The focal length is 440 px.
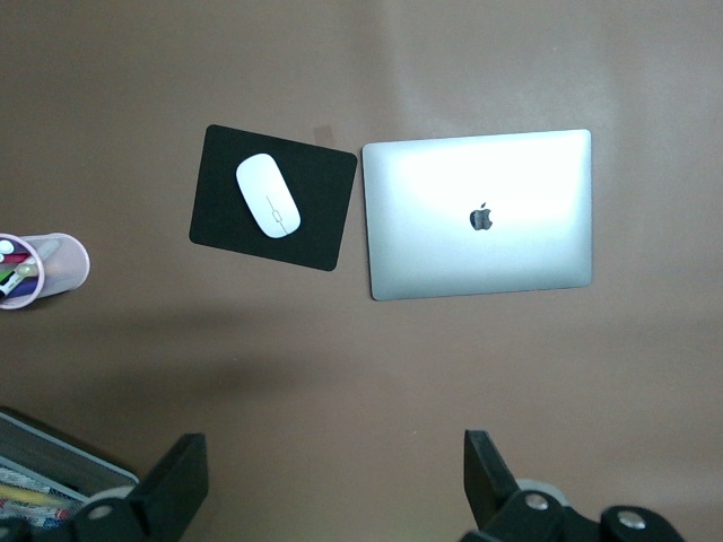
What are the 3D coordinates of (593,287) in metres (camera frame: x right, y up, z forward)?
(0.315, -0.016, 0.601)

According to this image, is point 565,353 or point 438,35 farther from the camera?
point 565,353

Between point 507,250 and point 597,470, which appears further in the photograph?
point 597,470

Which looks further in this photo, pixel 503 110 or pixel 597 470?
pixel 597 470

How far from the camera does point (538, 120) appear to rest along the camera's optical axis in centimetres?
57.4

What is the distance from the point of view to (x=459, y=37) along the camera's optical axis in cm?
56.3

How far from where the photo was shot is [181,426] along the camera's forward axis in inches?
24.89

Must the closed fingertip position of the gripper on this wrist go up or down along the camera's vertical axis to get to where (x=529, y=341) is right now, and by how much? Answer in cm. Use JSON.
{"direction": "down", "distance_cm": 3.0}

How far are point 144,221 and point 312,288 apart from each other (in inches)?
9.75

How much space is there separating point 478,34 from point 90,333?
0.668m

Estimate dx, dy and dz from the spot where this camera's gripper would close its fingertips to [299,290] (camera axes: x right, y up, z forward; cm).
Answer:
(-8.0, 4.1, 44.2)

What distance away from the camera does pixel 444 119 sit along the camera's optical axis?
576 mm

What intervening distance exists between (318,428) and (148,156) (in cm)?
44.4

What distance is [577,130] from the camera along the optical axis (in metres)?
0.571

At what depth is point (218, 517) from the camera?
65.0 cm

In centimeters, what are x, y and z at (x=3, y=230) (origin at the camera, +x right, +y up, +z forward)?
(-49.9, 6.2, 60.0)

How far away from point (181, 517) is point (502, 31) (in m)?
0.625

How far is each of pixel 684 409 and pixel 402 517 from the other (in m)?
0.435

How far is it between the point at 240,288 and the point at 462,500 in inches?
17.63

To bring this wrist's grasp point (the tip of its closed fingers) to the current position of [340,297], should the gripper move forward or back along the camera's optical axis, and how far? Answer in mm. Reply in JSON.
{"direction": "forward", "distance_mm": 443}

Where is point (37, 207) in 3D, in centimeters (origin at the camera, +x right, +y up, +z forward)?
(-44.9, 9.4, 59.5)

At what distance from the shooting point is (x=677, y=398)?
0.619m

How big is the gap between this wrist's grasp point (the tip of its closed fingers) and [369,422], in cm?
48.8

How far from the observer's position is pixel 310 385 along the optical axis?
2.043 ft

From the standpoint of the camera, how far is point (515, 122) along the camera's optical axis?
57.5 cm
